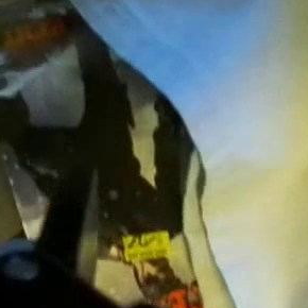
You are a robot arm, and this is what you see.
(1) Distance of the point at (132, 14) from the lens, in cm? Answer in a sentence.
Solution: In camera coordinates, the point at (132, 14) has a depth of 28.6 cm.
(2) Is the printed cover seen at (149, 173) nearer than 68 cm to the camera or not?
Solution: yes
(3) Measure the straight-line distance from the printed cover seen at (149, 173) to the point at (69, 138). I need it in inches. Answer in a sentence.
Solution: Taking depth into account, the printed cover seen at (149, 173) and the point at (69, 138) are 1.4 in apart.
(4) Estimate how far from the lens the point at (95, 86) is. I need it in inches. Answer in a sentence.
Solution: The point at (95, 86) appears at a camera distance of 11.9 in.
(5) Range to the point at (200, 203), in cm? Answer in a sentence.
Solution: The range from the camera to the point at (200, 203) is 29.3 cm.
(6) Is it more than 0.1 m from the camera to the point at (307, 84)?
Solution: yes
